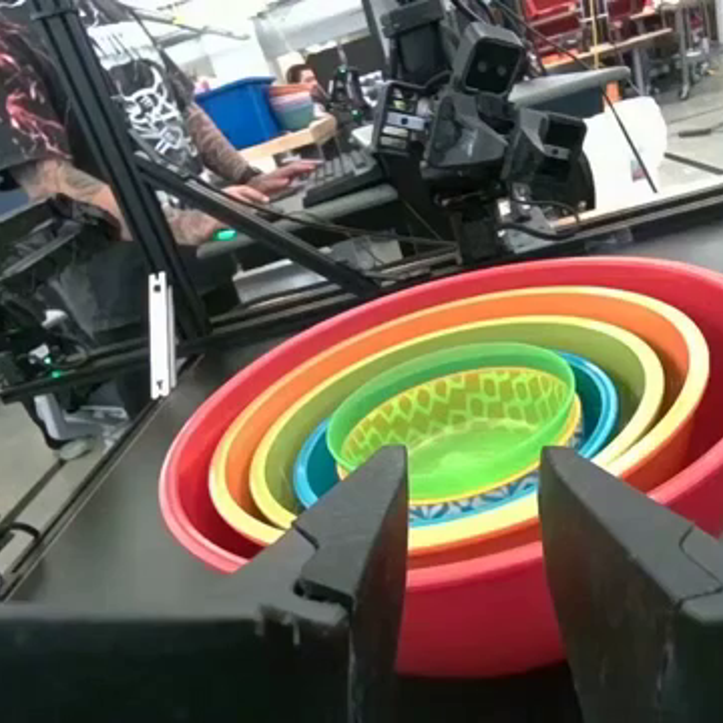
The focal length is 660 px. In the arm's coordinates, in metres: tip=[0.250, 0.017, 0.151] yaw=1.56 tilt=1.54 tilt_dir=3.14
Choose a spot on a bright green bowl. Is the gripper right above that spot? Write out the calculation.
Bright green bowl: pixel (452, 426)
Spot straight below the gripper: below the picture
Offset right in the picture: about -0.010 m
Offset up in the picture: about 0.204 m
Picture right, in the arm's axes = (cos(yaw), sin(yaw)) = (cos(1.56), sin(1.56)) = (0.011, 1.000)
Picture up, in the arm's axes = (-sin(yaw), cos(yaw)) = (-1.000, 0.011)
Move = offset right * picture right + offset up * picture up = -0.010 * (0.011, 1.000) + 0.204 * (-1.000, 0.011) = (-0.204, -0.008) m
Goal = tip + move = (0.250, 0.017) + (-0.204, -0.008) = (0.046, 0.009) m
Distance to move = sqrt((-0.204)^2 + (-0.008)^2) = 0.204 m
Lined up (within 0.02 m)? 0.204 >= 0.02, so no
